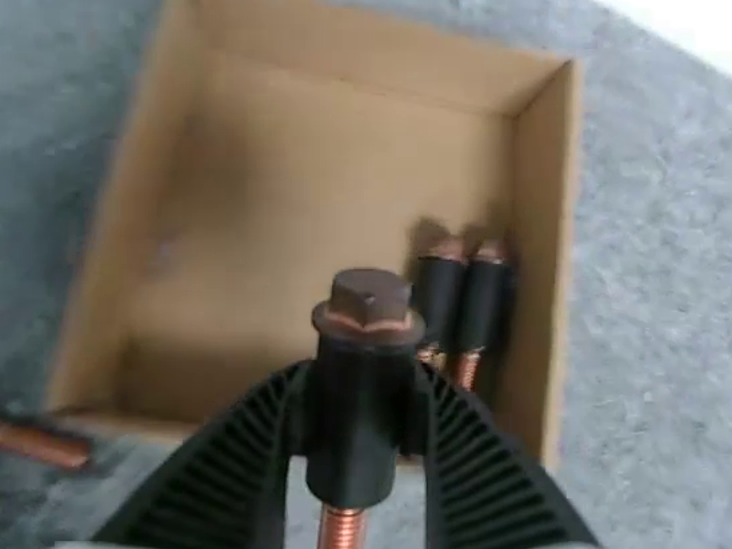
From the camera, how far is the sleeved bolt near [368, 304]? Roughly is fine.

104 millimeters

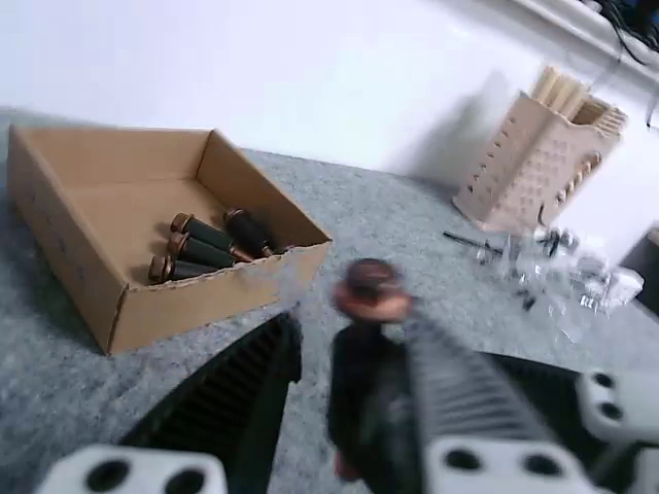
From the camera, how far is point [79, 157]? Roughly is fine.

322 millimeters

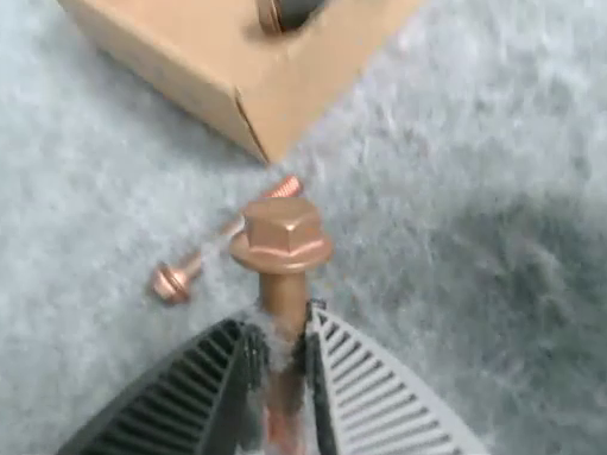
From the camera, how far is point [67, 62]? Roughly is fine.

301 millimeters

